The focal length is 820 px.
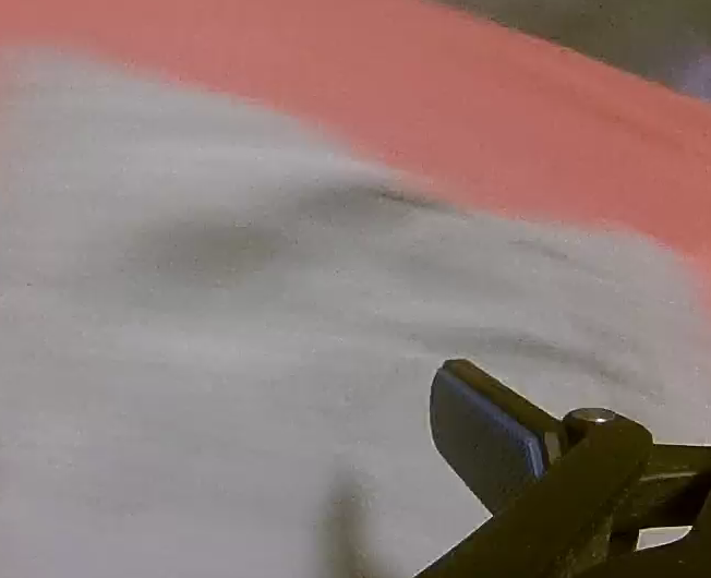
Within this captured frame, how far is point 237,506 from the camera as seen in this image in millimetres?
222

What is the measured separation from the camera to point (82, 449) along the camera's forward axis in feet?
0.698

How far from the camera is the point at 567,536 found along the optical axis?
0.082m

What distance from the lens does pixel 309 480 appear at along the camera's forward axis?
0.238 meters

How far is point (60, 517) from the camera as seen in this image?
196 millimetres

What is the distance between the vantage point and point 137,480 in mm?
214

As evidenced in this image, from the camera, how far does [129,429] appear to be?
0.224 metres

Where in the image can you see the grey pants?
(304,279)

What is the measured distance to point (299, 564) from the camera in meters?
0.218
